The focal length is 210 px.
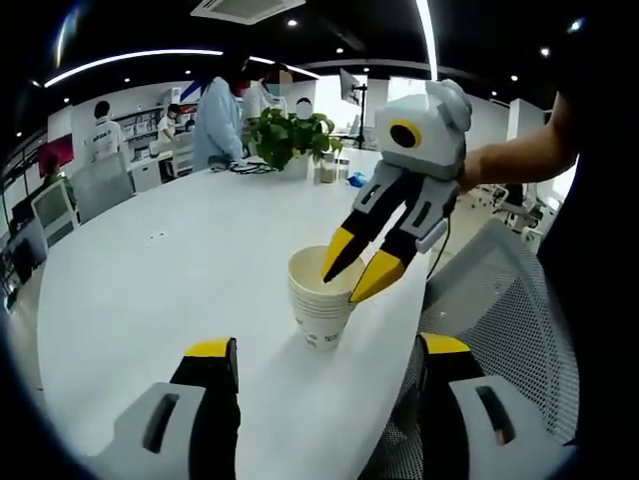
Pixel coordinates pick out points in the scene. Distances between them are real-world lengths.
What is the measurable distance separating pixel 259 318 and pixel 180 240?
1.027ft

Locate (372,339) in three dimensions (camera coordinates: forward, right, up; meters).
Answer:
(0.253, 0.064, -0.132)

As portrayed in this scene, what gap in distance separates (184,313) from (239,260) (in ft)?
0.499

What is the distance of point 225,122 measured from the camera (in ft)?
3.129

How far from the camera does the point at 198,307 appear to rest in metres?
0.271

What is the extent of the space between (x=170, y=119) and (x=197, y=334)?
4216mm

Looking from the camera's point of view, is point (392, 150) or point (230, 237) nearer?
point (392, 150)

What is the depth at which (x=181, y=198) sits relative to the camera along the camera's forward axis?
656 millimetres

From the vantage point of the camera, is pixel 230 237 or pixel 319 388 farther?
pixel 230 237

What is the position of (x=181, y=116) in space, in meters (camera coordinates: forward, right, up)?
(3.566, -3.462, 2.964)

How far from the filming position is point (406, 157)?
16.7 cm

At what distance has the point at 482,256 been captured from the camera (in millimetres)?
259

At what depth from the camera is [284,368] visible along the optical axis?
21.1 cm

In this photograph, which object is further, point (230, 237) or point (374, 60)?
point (374, 60)

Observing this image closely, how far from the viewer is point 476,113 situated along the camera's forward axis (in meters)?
3.612

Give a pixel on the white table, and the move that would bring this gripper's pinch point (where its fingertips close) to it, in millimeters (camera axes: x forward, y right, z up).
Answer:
[180,259], offset (238, -297, 9)

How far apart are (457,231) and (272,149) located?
241.8 cm

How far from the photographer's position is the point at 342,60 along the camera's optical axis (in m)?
3.896

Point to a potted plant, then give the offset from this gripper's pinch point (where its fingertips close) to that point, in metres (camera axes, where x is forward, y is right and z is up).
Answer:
(290, 135), offset (0.572, -0.123, 0.428)
